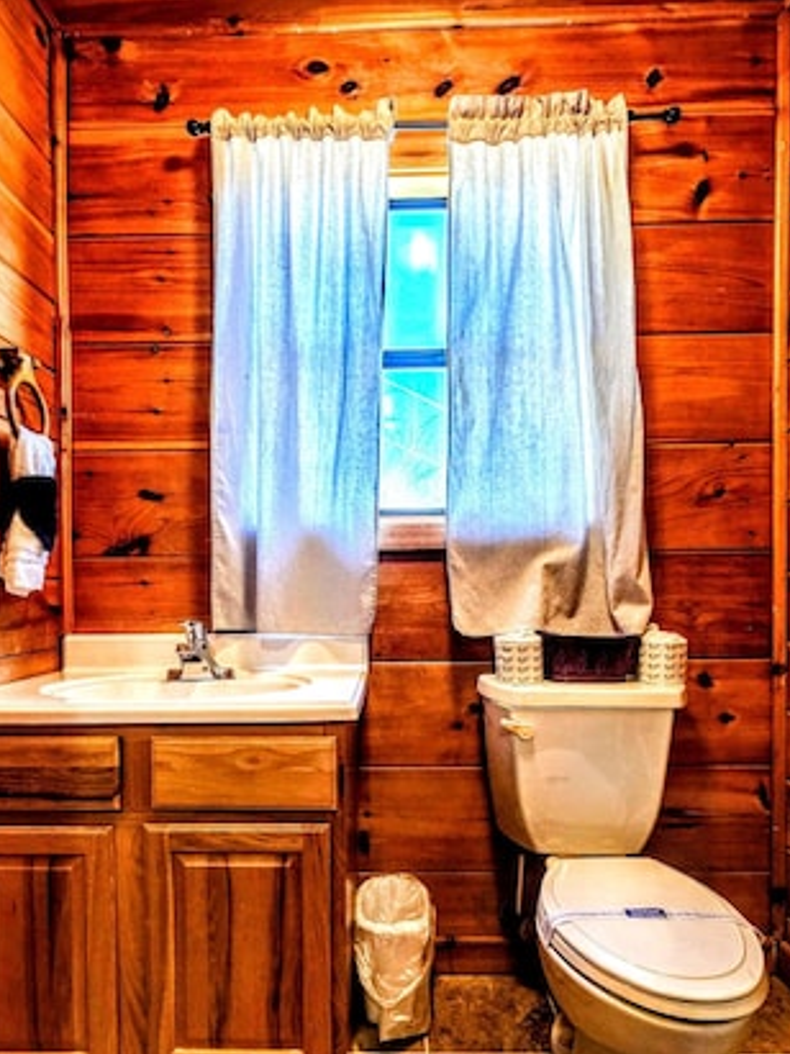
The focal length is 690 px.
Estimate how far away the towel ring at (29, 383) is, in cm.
147.3
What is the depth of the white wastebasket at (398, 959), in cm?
152.0
